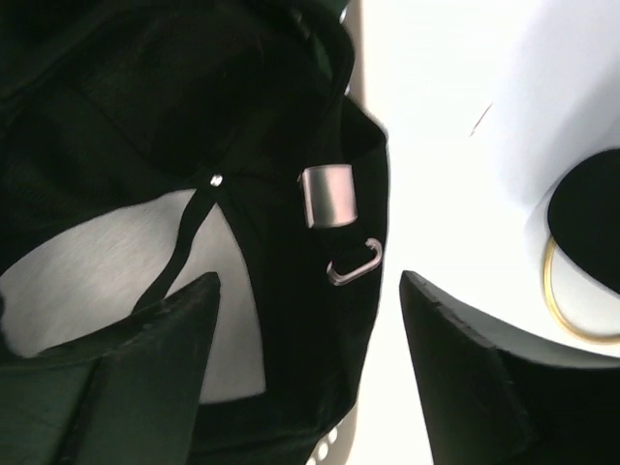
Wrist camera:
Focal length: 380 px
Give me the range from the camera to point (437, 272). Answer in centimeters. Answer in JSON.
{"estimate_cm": 27.5}
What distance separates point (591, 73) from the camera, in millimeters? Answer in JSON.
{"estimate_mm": 269}
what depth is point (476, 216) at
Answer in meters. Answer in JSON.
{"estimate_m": 0.273}
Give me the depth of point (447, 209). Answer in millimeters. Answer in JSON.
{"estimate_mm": 268}
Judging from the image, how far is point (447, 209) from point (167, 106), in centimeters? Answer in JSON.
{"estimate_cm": 19.3}
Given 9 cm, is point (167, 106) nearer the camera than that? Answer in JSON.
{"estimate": false}
